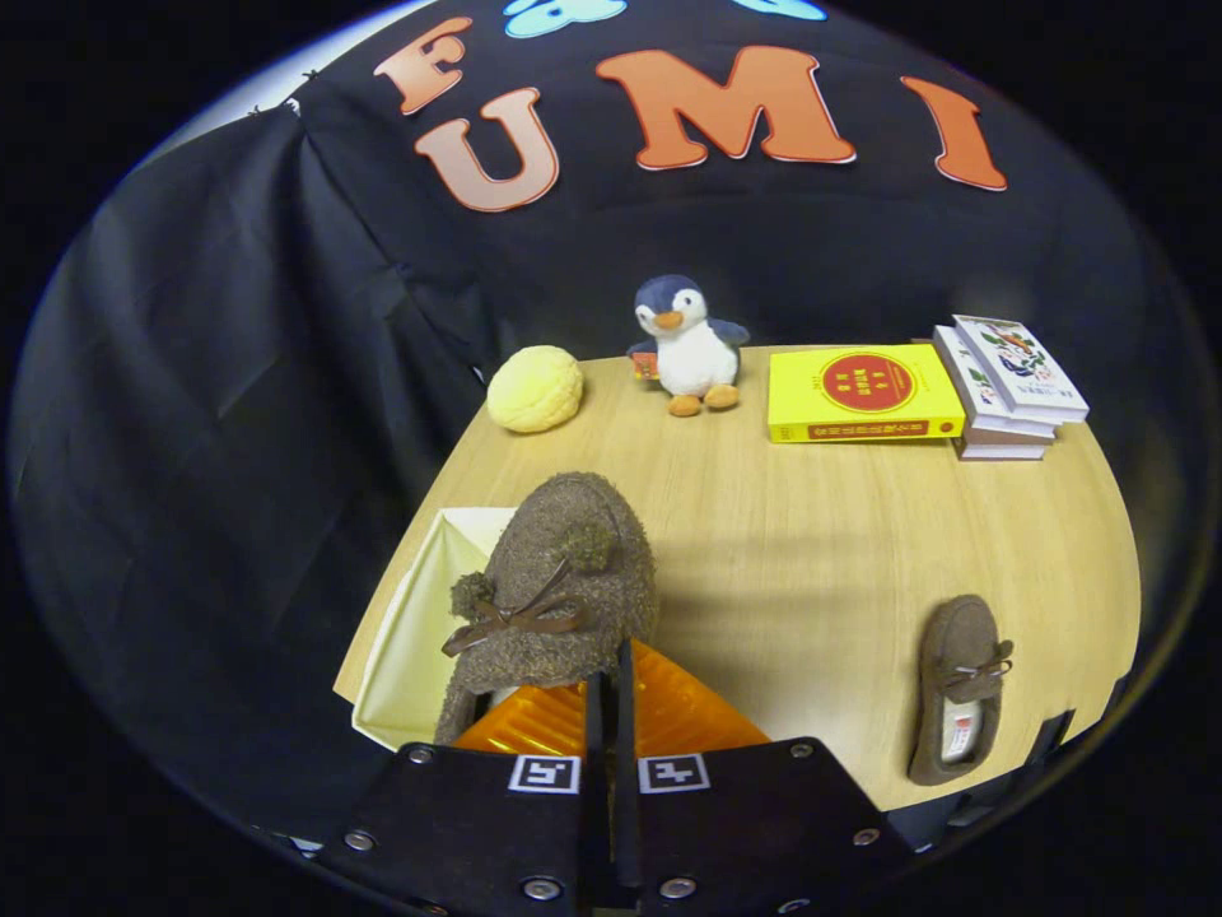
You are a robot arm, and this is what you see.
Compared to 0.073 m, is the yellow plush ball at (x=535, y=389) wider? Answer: yep
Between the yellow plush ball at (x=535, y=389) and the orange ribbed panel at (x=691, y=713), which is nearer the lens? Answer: the orange ribbed panel
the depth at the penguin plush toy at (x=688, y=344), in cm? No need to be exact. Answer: 57 cm
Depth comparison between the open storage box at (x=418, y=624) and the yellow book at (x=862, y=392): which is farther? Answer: the yellow book
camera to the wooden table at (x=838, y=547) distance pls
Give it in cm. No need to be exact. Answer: 41 cm
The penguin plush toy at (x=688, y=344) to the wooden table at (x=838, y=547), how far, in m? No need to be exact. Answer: 0.37 m
